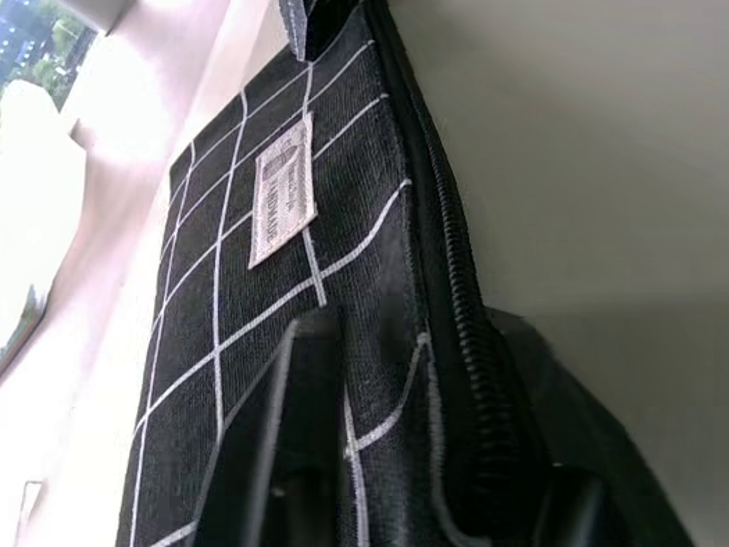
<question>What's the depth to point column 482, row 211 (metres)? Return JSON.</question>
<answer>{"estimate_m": 0.121}</answer>
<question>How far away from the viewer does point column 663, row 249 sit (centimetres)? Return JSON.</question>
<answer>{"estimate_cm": 8.9}</answer>
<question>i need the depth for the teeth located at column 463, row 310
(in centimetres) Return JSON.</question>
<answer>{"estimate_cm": 8.8}</answer>
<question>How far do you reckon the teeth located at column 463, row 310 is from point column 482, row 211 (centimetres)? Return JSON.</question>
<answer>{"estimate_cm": 3.9}</answer>
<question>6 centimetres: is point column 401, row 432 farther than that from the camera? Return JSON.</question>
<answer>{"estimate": true}</answer>
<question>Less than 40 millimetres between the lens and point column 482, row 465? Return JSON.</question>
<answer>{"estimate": false}</answer>
